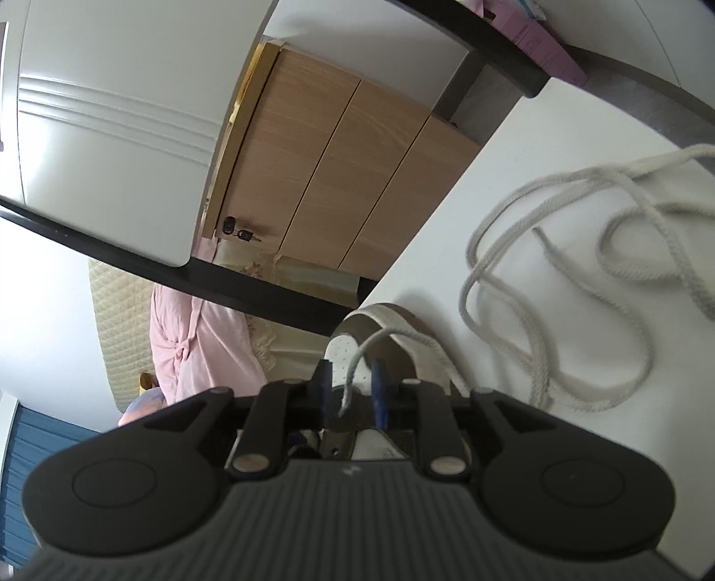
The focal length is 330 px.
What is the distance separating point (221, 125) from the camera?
0.684 feet

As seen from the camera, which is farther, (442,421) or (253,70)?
(253,70)

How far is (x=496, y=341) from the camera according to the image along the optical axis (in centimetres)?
17.3

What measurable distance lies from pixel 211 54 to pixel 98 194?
175 mm

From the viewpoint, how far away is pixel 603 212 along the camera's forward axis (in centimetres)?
12.4

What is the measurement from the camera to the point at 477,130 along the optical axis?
83.4 cm

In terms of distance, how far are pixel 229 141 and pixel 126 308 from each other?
1.00 m

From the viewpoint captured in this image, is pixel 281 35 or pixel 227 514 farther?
pixel 281 35

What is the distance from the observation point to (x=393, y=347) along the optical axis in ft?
0.64

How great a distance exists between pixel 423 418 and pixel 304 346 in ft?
2.11

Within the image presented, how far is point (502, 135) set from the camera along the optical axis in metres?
0.20

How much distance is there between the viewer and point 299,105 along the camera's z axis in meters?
0.49

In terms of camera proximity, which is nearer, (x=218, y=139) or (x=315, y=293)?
(x=218, y=139)

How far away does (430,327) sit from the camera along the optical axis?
0.758 feet

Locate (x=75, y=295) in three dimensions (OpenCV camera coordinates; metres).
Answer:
(-1.321, 0.032, 1.208)

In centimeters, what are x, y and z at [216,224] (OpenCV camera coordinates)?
(-26.7, -13.0, 62.7)

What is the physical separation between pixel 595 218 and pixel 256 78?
20.33 inches

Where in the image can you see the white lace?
(559,286)
